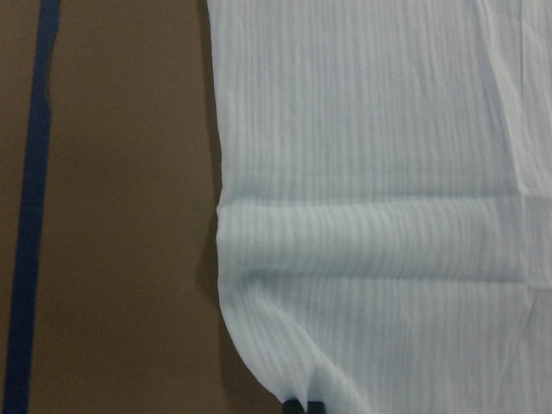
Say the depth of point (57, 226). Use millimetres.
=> 178 millimetres.
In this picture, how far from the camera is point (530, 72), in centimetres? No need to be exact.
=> 22 centimetres.
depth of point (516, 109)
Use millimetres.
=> 211 millimetres.
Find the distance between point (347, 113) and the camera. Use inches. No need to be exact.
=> 8 inches.
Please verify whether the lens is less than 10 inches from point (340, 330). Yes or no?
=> Yes.
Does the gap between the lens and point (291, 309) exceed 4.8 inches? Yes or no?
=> Yes.
